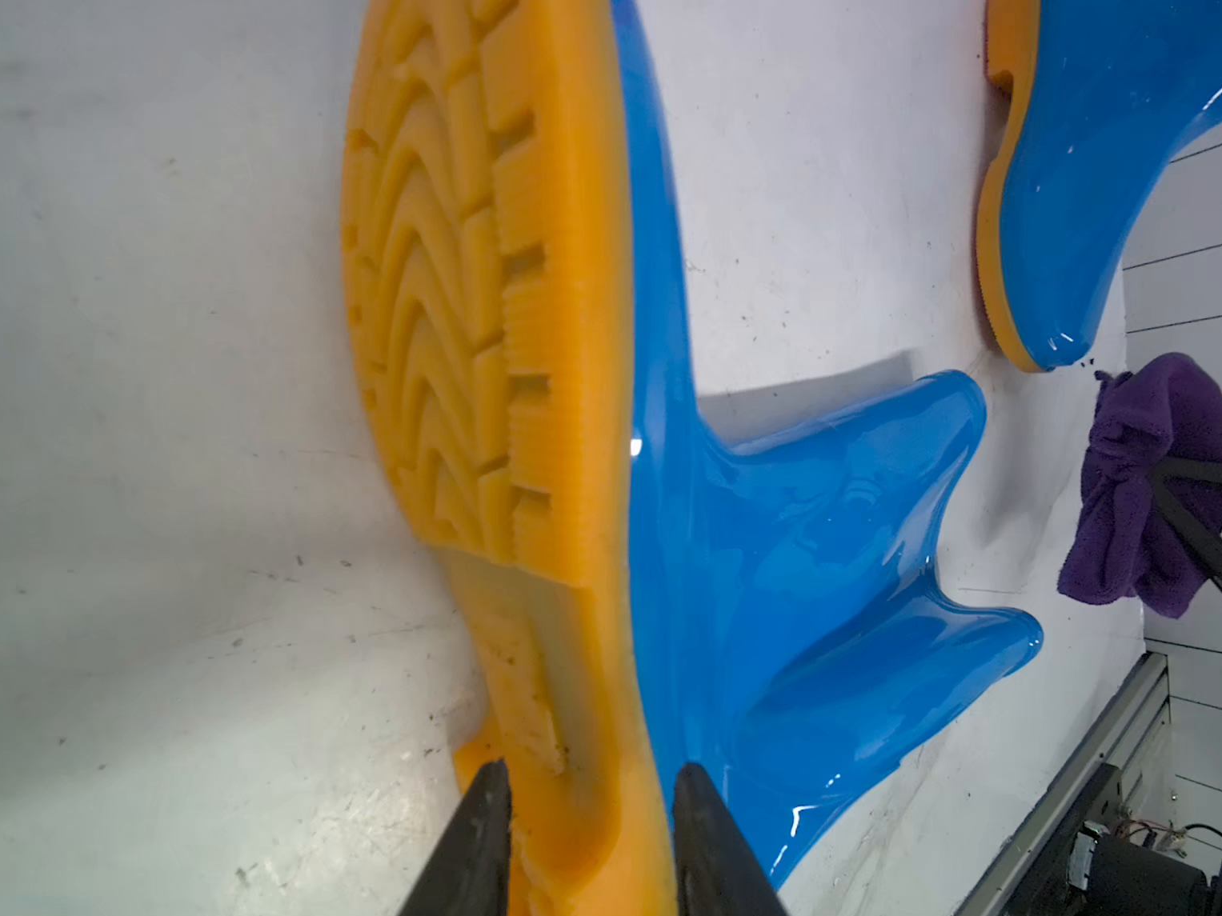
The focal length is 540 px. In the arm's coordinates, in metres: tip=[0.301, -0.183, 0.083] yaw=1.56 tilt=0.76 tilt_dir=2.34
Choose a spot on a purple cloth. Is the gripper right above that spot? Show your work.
Purple cloth: at (1164, 414)
Going straight down, the gripper lands at: (439, 681)
Offset right in the image ≈ 0.366 m
Offset up in the image ≈ 0.090 m
Image right, in the arm's axes = (cos(yaw), sin(yaw)) = (cos(1.56), sin(1.56)) = (0.011, 1.000)
Image up, in the arm's axes = (-sin(yaw), cos(yaw)) = (-1.000, 0.011)
Move = offset right * image right + offset up * image up = 0.366 * (0.011, 1.000) + 0.090 * (-1.000, 0.011) = (-0.086, 0.367) m
New position = tip + move = (0.301, -0.183) + (-0.086, 0.367) = (0.215, 0.184) m
Distance to move = sqrt((-0.086)^2 + 0.367^2) = 0.377 m
Lined up (within 0.02 m)? 0.377 >= 0.02, so no
